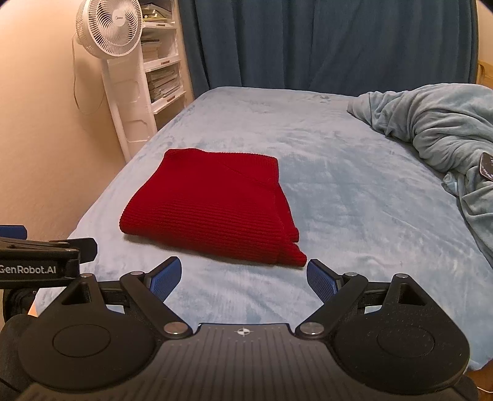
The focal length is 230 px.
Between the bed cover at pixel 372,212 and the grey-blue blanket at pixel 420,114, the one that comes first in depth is the bed cover.
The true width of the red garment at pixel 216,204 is 0.30 m.
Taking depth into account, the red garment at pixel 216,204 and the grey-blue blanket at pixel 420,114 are 0.74 m apart.
